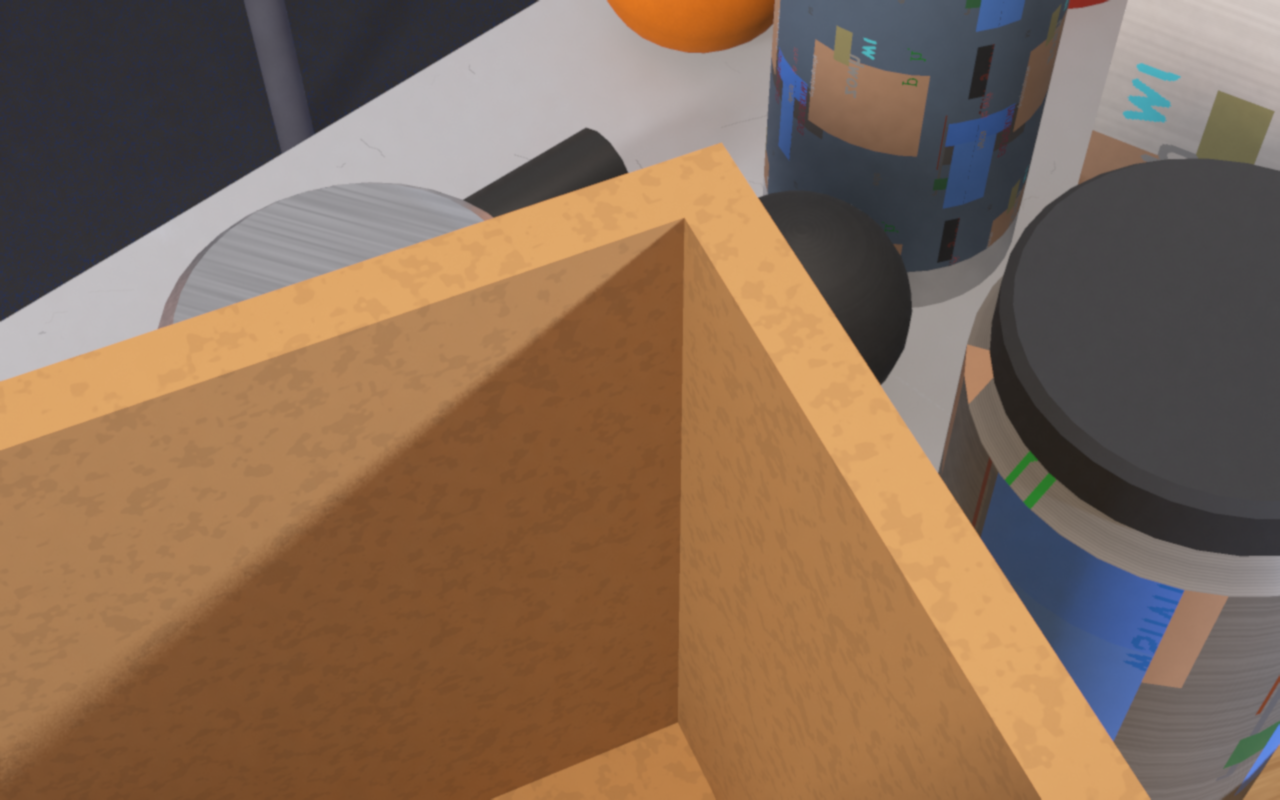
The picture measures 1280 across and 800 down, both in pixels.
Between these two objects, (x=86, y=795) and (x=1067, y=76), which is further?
(x=1067, y=76)

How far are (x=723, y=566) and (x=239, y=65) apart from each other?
48.95 inches

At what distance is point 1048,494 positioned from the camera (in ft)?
0.96

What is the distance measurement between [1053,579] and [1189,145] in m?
0.10

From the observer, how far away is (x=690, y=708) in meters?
0.38

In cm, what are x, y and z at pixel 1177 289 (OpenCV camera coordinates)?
(9.0, -1.9, 29.7)

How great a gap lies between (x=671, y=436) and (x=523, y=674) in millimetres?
70

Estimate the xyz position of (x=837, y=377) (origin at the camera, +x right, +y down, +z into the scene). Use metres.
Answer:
(0.027, -0.003, 0.242)

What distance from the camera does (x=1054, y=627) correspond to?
12.28 inches

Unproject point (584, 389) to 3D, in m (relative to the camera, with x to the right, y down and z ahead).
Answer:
(-0.009, -0.002, 0.282)

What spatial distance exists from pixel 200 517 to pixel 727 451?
82mm

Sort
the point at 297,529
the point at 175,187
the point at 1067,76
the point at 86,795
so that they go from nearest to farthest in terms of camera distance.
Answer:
the point at 297,529
the point at 86,795
the point at 1067,76
the point at 175,187

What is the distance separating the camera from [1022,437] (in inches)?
11.58

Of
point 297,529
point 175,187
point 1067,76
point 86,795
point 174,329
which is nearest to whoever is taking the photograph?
point 174,329

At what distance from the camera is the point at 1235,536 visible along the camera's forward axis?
0.909 feet

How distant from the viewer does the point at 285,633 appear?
0.983 ft

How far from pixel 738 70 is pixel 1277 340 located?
0.26m

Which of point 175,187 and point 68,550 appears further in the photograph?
point 175,187

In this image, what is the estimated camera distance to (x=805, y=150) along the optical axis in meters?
0.44

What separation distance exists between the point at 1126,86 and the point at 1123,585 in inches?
4.06

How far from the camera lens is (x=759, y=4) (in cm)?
49.7

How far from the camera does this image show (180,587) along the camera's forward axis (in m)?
0.28

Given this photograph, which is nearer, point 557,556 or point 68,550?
point 68,550
